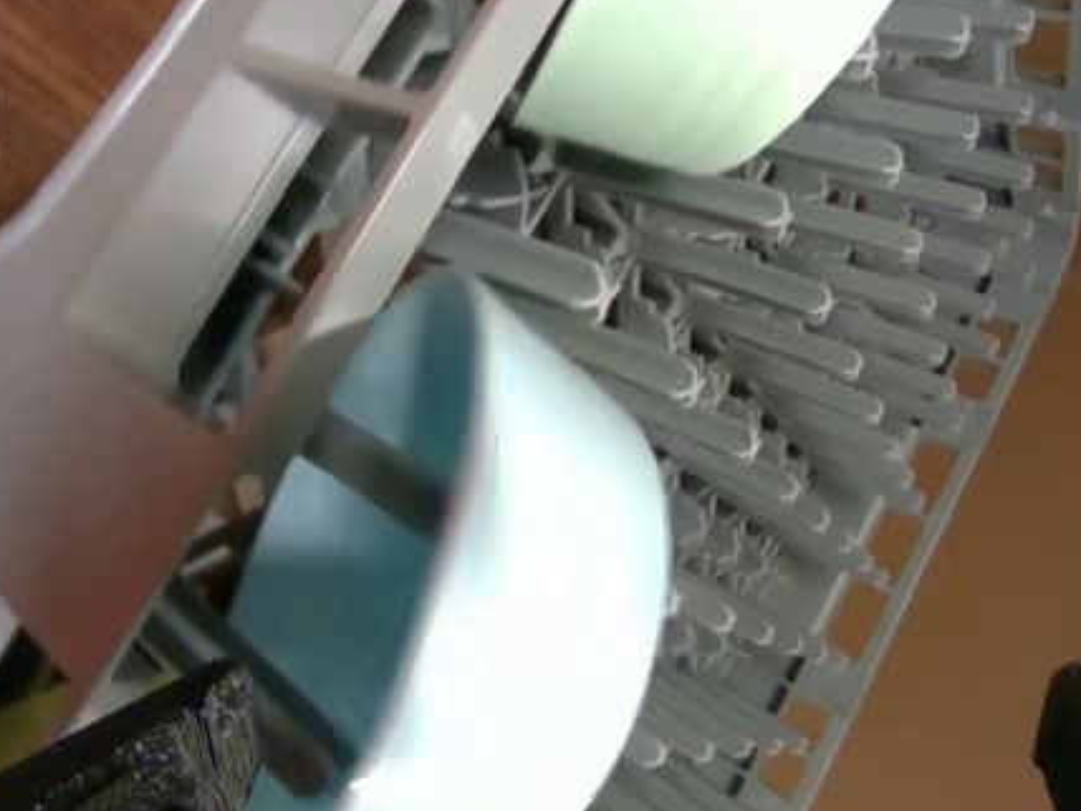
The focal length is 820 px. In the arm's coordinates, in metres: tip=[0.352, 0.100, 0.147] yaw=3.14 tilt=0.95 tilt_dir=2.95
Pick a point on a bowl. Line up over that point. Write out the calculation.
Bowl: pixel (521, 579)
Where the gripper would land: (479, 597)
Offset right in the picture: about 0.007 m
Offset up in the picture: about -0.003 m
Picture right, in the arm's axes = (cos(yaw), sin(yaw)) = (cos(3.14), sin(3.14)) = (-1.000, 0.002)
Picture up, in the arm's axes = (-sin(yaw), cos(yaw)) = (-0.002, -1.000)
Move = offset right * picture right + offset up * picture up = 0.007 * (-1.000, 0.002) + (-0.003) * (-0.002, -1.000) = (-0.007, 0.003) m
Target = tip + move = (0.352, 0.100) + (-0.007, 0.003) = (0.345, 0.103) m
Length of the move = sqrt((-0.007)^2 + 0.003^2) = 0.008 m
Lined up to begin with (within 0.02 m)? 0.008 < 0.02, so yes
